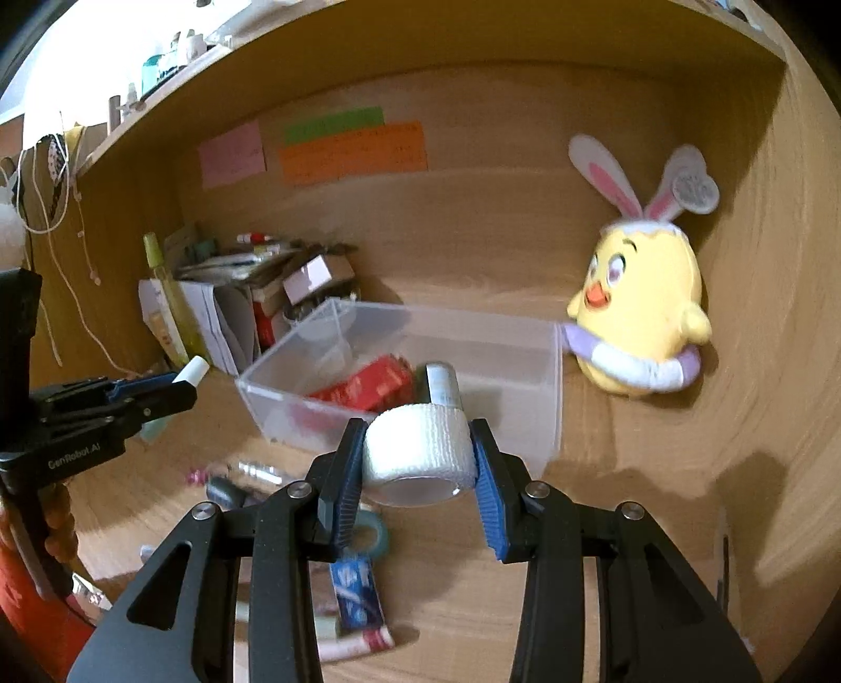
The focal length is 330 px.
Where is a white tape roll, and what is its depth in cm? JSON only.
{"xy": [419, 449], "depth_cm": 9.3}
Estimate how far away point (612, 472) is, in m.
0.223
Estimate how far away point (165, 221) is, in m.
0.422
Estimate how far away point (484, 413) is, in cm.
30.5
